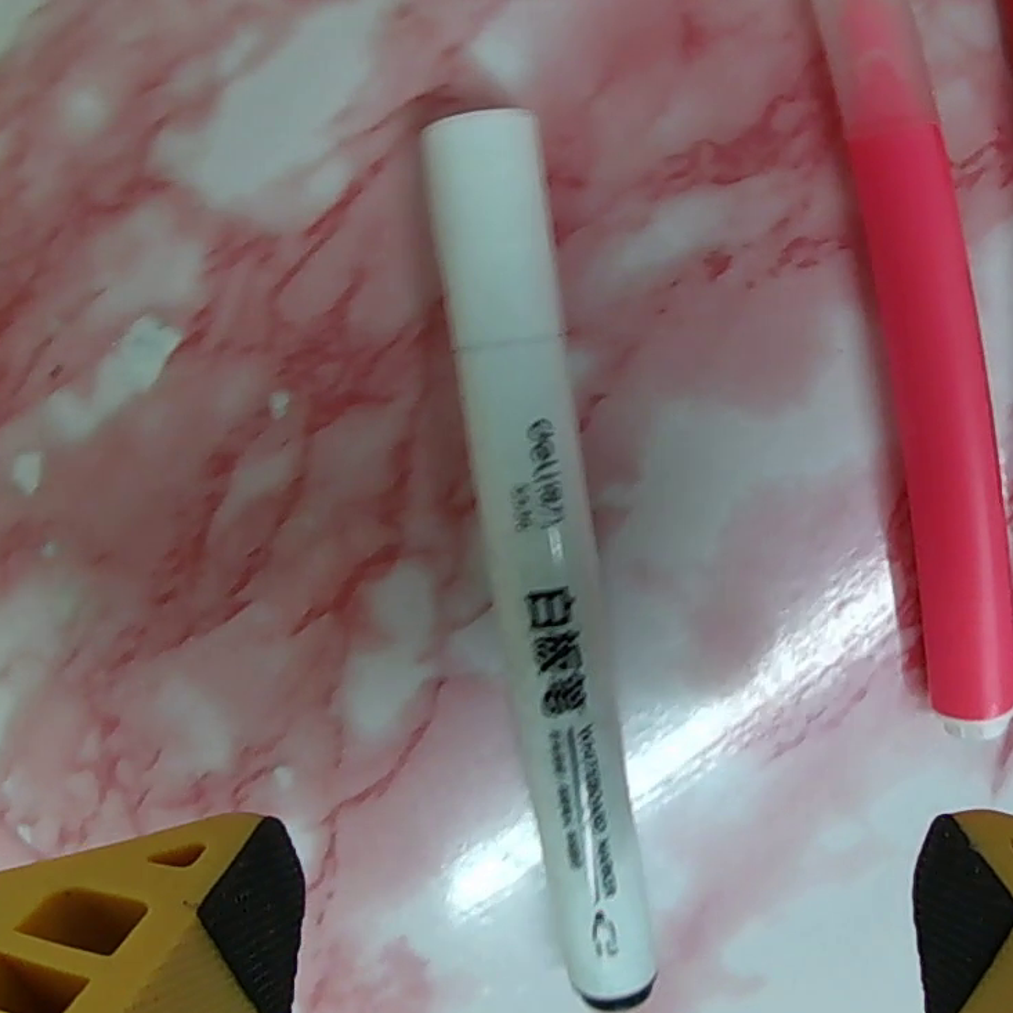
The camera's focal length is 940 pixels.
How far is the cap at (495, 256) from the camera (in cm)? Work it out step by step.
Actual size ≈ 3.1 cm
Opposite edges: (476, 111), (506, 341)
Apparent size = √((506 − 476)² + (341 − 111)²) = 232 px
Distance = focal length × actual size ÷ apparent size = 940 × 3.1 ÷ 232 = 12.6 cm
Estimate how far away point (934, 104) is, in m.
0.13
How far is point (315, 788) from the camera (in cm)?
13.8
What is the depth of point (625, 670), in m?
0.14
